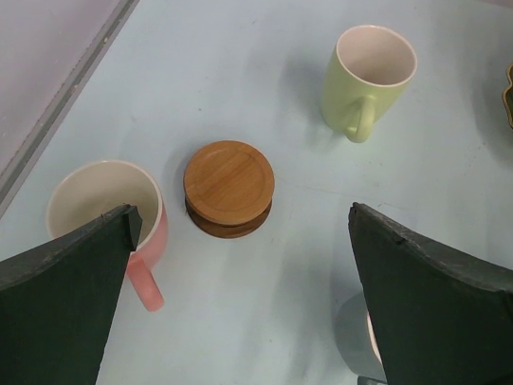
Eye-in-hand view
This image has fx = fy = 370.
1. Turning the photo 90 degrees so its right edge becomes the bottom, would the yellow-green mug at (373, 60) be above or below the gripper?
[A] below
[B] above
A
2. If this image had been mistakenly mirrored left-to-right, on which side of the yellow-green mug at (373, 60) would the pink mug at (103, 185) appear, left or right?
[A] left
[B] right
B
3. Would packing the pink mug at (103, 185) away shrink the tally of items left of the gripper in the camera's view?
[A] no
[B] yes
B
